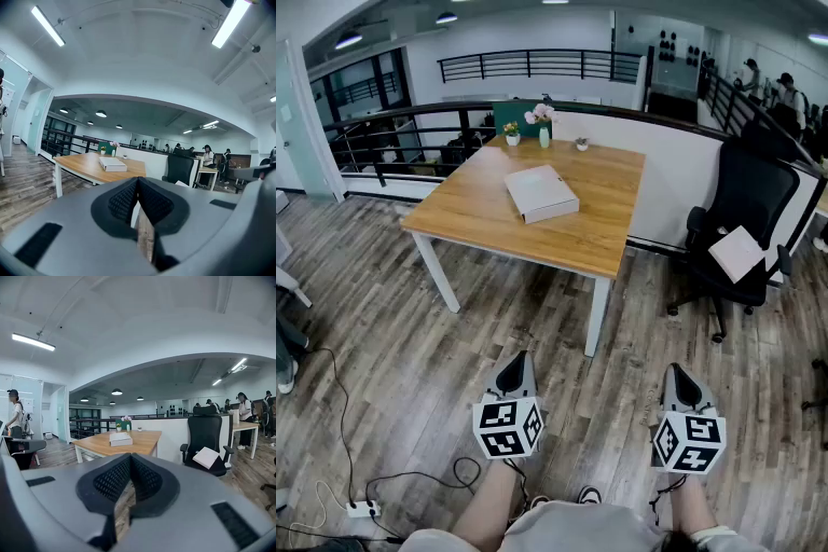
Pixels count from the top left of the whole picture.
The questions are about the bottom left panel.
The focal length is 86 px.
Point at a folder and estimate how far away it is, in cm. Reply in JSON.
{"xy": [120, 439], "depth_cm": 90.1}
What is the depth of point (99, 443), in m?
0.955
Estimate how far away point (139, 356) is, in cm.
171.7
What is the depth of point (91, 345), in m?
2.460
